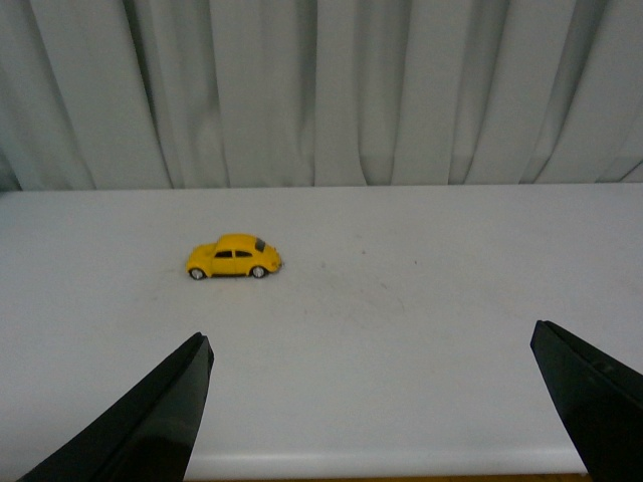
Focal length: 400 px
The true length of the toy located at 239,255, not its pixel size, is 10.8 centimetres.
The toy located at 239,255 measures 5.0 centimetres across.
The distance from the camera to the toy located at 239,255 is 47.2 centimetres.
